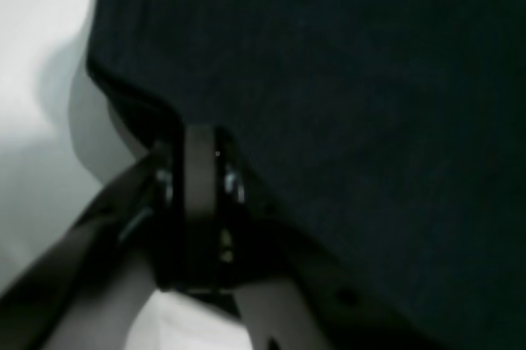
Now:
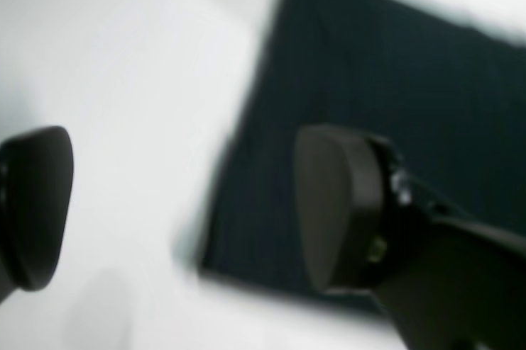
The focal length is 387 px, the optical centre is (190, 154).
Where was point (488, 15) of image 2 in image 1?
out of view
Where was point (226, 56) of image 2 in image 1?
out of view
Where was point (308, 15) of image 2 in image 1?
out of view
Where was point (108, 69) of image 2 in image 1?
out of view
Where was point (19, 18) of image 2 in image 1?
out of view
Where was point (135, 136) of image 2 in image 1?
out of view
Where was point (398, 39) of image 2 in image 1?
out of view
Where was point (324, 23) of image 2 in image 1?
out of view
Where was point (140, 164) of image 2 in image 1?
out of view
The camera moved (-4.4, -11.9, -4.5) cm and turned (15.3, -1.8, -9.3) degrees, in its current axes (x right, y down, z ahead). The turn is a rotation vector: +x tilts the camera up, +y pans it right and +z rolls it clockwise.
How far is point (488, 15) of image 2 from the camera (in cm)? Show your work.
Match in image 1: out of view, so can't triangulate
Depth by eye ~ 37.1 cm
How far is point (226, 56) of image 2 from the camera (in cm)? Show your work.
Match in image 1: out of view, so can't triangulate
Depth by eye ~ 31.4 cm
